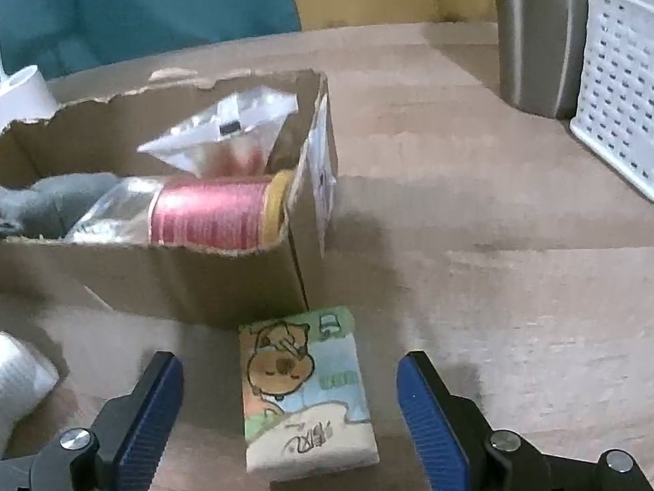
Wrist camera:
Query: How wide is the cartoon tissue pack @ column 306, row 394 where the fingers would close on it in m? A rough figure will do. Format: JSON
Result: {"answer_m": 0.04}
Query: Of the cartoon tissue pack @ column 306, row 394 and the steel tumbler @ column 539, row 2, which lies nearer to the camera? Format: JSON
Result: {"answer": "cartoon tissue pack"}
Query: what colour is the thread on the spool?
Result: pinkish red
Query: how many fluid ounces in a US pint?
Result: There are 16 US fluid ounces in a US pint.
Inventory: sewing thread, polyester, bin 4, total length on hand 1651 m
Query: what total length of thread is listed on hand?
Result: 1651 m
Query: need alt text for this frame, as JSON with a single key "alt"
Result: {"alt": "Gripper fingers on either side of a small item with a cartoon animal print, in front of an open box on a wooden surface"}
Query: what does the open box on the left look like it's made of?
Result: It looks like brown cardboard with rough, torn edges.
